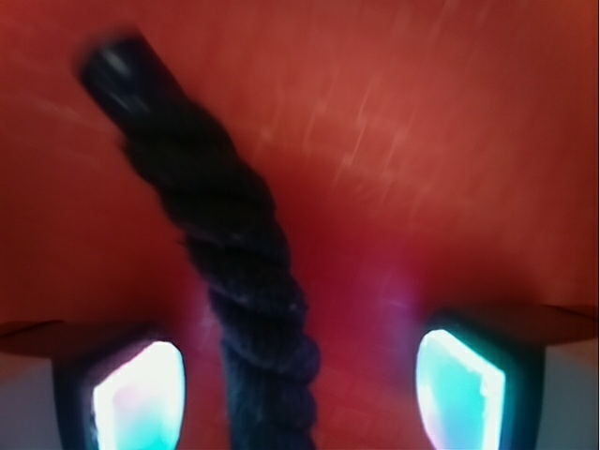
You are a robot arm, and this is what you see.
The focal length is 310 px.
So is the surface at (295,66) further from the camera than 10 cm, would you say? no
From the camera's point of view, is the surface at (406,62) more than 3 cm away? yes
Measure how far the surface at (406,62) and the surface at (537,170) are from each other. 4.3 cm
